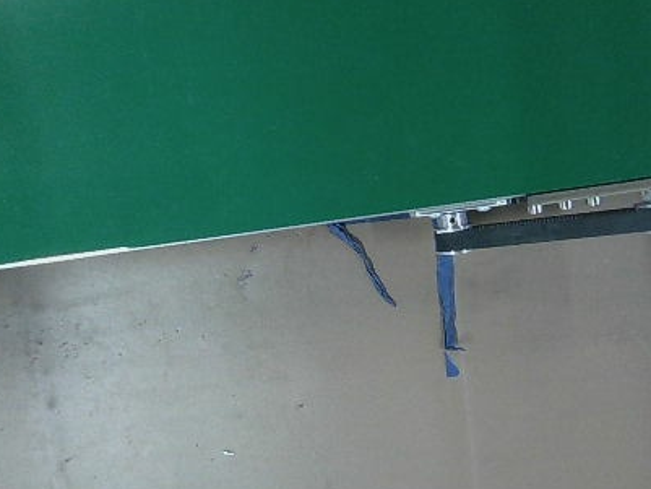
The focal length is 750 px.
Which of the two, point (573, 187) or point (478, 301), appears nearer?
point (573, 187)

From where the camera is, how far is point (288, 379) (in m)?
0.450

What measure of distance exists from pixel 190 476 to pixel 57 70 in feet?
0.817

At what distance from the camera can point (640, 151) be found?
35.8 cm

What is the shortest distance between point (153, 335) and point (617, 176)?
27.4 centimetres

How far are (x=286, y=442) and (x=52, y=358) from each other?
0.150 m

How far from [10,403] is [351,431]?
0.684 feet

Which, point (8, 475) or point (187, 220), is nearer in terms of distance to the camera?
point (187, 220)

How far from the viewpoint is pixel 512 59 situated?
0.358 meters

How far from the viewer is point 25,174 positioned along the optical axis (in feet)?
1.218

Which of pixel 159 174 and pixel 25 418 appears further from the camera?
pixel 25 418

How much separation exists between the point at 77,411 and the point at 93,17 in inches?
9.22

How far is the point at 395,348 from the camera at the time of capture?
445 mm

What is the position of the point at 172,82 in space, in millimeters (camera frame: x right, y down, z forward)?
(-74, -79, 366)

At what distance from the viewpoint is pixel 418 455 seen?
17.74 inches

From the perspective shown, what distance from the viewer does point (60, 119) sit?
0.369 meters

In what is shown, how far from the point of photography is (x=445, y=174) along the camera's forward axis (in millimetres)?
363

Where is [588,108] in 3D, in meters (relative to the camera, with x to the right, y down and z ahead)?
(0.125, -0.065, 0.358)

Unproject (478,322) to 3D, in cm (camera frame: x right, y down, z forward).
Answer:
(9.0, 4.6, 44.2)

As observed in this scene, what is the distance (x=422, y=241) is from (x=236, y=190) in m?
0.126

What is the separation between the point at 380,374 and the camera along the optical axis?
44.7 centimetres
